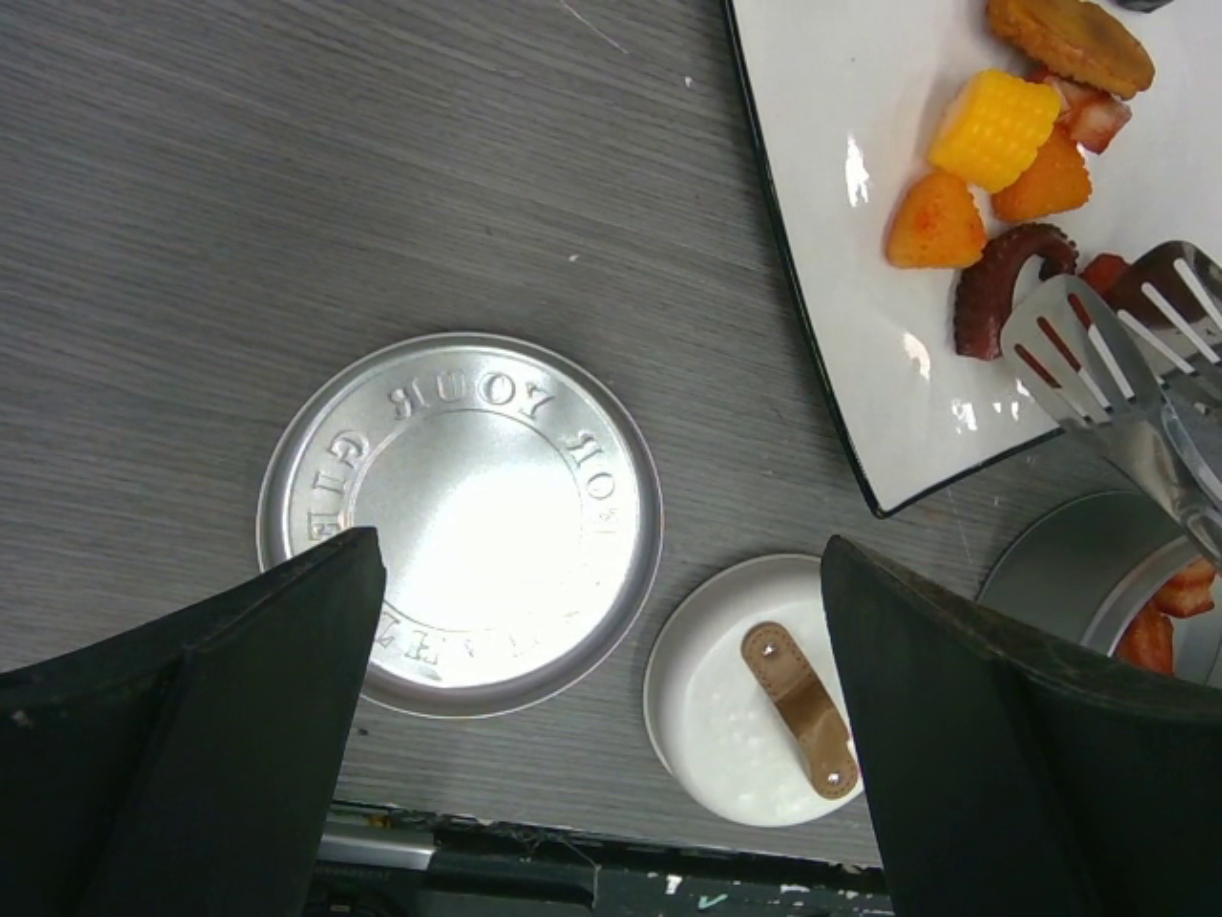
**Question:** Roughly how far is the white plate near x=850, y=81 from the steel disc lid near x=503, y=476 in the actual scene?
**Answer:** 184 millimeters

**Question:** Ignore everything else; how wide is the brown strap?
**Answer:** 18 millimeters

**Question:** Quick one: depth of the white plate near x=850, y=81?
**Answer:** 258 millimeters

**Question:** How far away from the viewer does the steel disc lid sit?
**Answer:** 270 millimeters

